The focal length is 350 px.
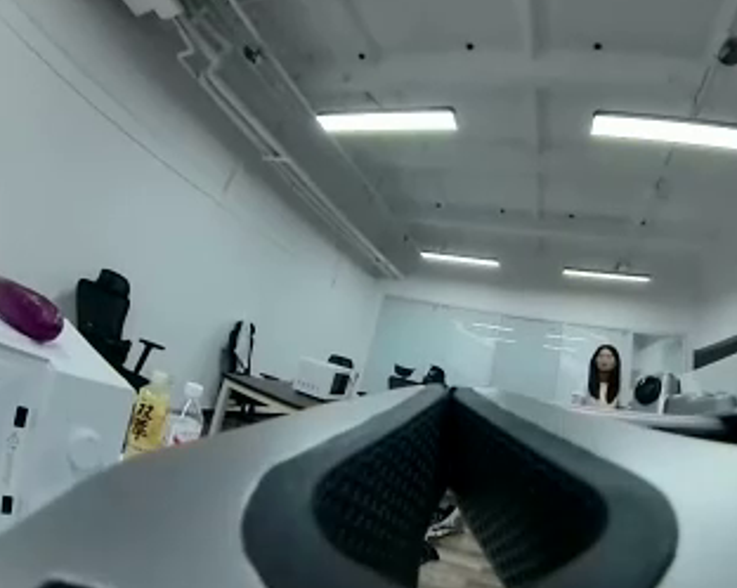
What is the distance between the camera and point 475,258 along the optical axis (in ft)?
16.95

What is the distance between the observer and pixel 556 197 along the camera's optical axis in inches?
159.51

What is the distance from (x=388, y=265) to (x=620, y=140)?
385.7 centimetres

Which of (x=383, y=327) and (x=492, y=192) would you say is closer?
(x=492, y=192)

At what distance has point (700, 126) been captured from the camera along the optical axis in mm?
1372

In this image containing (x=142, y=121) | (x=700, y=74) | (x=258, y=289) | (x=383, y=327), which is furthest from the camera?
(x=383, y=327)

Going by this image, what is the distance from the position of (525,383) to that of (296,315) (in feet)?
11.62

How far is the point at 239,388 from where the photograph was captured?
7.978 ft

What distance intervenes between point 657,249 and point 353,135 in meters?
4.85

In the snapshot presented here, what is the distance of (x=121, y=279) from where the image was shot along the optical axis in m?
2.66

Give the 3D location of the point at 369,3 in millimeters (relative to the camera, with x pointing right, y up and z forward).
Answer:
(-93, 2234, 2236)

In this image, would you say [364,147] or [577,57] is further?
[364,147]

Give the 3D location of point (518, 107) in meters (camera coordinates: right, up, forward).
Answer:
(1.364, 1.730, 2.811)

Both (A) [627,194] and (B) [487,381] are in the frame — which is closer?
(A) [627,194]

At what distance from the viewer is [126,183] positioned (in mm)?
2712

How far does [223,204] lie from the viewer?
11.732 ft

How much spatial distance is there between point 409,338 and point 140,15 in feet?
18.30

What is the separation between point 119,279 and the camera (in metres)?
2.64

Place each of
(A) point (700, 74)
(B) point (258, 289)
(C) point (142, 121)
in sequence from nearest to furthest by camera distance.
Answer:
(A) point (700, 74)
(C) point (142, 121)
(B) point (258, 289)

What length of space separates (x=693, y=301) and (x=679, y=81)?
4.19 m

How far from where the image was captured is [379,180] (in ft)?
16.51

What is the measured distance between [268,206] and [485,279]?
3.69 metres

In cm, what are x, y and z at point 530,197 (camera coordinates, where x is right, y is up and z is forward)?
(211.9, 124.6, 424.6)
